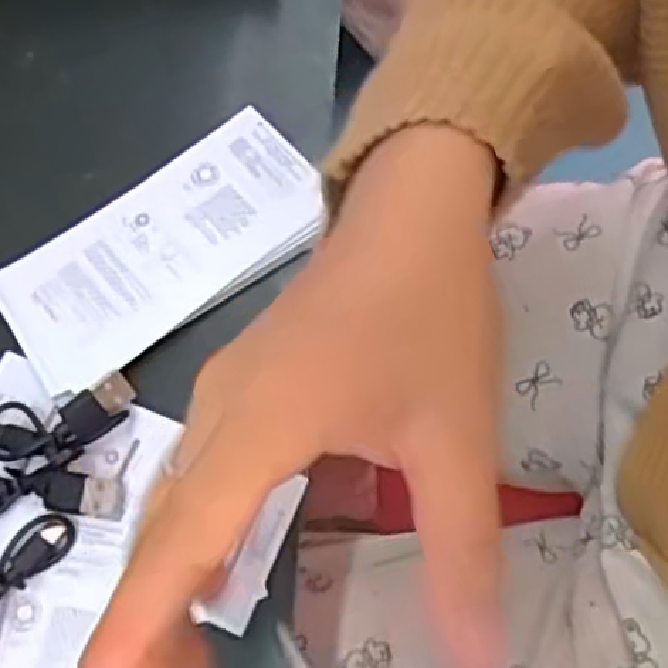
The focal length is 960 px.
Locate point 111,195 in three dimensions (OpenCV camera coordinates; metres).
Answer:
(-0.086, -0.054, 0.363)

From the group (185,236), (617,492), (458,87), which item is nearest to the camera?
(458,87)

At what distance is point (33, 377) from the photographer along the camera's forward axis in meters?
0.342

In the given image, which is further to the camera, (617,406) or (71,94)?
(617,406)

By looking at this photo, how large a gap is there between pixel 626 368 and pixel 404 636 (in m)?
0.161

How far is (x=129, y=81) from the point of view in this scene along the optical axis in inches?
15.01

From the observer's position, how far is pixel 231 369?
0.231 m

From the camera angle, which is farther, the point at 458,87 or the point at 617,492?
the point at 617,492

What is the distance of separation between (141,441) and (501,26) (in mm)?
183

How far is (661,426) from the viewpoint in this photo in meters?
0.429

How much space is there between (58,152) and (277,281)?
4.07 inches

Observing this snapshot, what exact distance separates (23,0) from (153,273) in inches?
5.79

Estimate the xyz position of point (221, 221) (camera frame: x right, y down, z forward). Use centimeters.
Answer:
(-4.3, -4.3, 35.8)

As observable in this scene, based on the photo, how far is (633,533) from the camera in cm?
43.3

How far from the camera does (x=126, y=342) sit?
1.120ft

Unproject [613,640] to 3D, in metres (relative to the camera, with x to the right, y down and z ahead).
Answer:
(0.118, 0.129, 0.426)

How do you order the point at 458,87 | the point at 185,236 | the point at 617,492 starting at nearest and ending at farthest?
the point at 458,87 < the point at 185,236 < the point at 617,492

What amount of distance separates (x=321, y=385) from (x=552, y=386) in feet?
1.022

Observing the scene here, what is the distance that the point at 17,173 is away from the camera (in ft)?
1.215

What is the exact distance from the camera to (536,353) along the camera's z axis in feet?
1.645

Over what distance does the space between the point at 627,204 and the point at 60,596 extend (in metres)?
0.351

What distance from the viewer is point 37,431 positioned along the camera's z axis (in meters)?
0.332
